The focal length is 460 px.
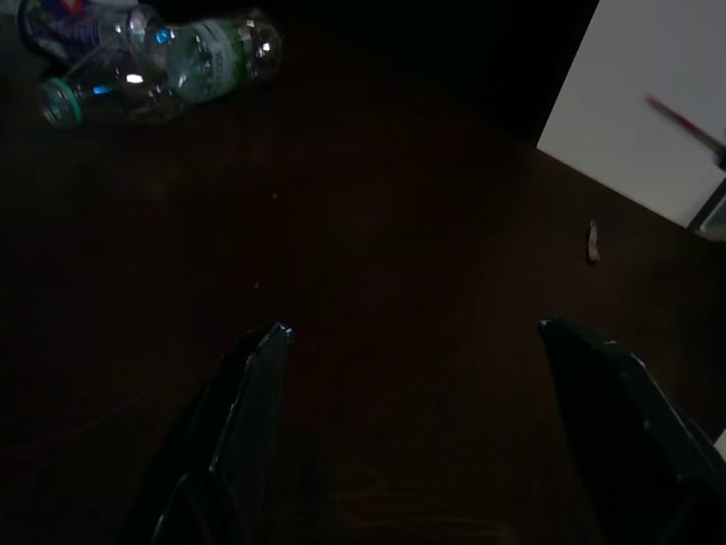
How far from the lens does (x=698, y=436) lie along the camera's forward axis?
0.227 ft

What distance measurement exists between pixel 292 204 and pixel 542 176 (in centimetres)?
22.6

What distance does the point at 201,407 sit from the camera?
74mm

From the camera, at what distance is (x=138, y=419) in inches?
7.02

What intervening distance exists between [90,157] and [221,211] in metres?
0.102

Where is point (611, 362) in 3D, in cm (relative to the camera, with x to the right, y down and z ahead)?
(4.3, 1.6, 8.1)

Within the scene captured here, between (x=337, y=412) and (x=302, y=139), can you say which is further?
(x=302, y=139)

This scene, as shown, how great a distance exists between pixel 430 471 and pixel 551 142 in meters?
0.353

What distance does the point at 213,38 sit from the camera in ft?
1.157

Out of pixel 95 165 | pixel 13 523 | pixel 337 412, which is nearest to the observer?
pixel 13 523

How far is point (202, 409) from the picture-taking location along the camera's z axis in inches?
2.90

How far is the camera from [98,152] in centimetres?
31.0

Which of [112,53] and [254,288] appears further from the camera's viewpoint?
[112,53]

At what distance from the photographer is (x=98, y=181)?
28.7cm

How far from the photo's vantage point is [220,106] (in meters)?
0.388

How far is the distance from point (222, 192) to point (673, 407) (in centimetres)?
28.1

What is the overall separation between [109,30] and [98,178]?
13.0 centimetres

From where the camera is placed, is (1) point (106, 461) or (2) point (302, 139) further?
(2) point (302, 139)

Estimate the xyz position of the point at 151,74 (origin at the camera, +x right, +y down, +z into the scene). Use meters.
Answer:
(-0.153, -0.139, 0.324)

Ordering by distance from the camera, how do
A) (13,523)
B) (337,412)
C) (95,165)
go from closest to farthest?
(13,523), (337,412), (95,165)

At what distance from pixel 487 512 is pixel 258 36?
38.7 cm

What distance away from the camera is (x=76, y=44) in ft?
1.176

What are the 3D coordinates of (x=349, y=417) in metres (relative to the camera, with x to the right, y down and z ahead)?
(-0.008, 0.062, 0.196)
